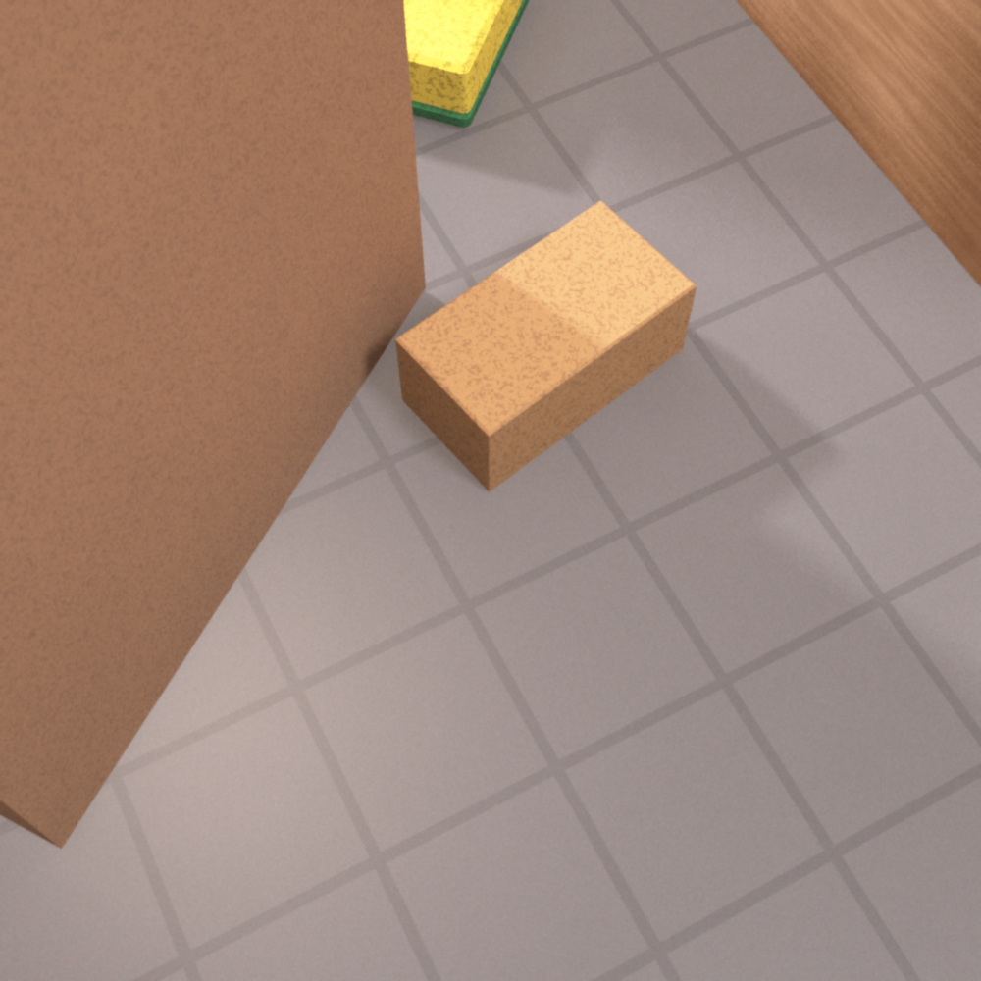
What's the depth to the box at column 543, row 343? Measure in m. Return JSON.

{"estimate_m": 0.377}

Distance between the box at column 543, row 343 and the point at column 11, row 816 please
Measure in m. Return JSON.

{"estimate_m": 0.188}

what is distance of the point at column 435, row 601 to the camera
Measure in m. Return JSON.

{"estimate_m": 0.377}

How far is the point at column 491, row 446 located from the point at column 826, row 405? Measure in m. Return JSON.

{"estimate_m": 0.110}

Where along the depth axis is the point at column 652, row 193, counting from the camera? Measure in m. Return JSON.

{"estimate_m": 0.447}

